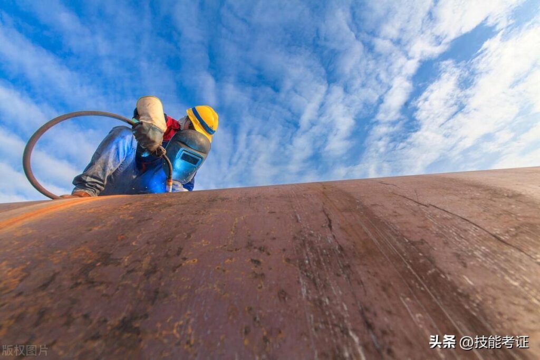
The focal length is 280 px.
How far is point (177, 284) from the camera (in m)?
0.475
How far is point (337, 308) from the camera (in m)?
0.452
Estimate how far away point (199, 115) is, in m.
1.807
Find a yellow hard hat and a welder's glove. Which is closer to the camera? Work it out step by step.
Yellow hard hat: pixel (203, 119), depth ≈ 180.7 cm
Welder's glove: pixel (149, 122), depth ≈ 128.5 cm
Compare the depths: 128.5 < 180.7
Closer: welder's glove
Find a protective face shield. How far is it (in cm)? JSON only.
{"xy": [186, 154], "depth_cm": 166.6}
